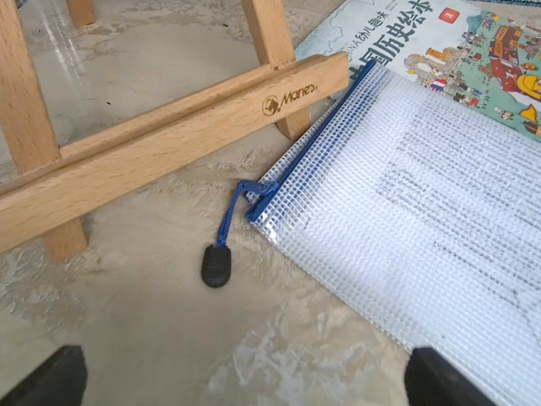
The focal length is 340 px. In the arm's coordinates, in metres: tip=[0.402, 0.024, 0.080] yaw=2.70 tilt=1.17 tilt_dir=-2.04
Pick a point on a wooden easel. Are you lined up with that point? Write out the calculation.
Wooden easel: pixel (148, 149)
Where the gripper would land if it went straight down: (245, 399)
Gap right in the image ≈ -0.044 m
Gap up in the image ≈ 0.077 m
Image right, in the arm's axes = (cos(yaw), sin(yaw)) = (cos(2.70), sin(2.70)) = (-0.904, 0.427)
Image up, in the arm's axes = (-sin(yaw), cos(yaw)) = (-0.427, -0.904)
Move = gap right * image right + gap up * image up = -0.044 * (-0.904, 0.427) + 0.077 * (-0.427, -0.904) = (0.007, -0.088) m
New position = tip + move = (0.402, 0.024) + (0.007, -0.088) = (0.409, -0.064) m
Length of the move = sqrt(0.007^2 + (-0.088)^2) = 0.088 m
Lined up (within 0.02 m)? 0.088 >= 0.02, so no
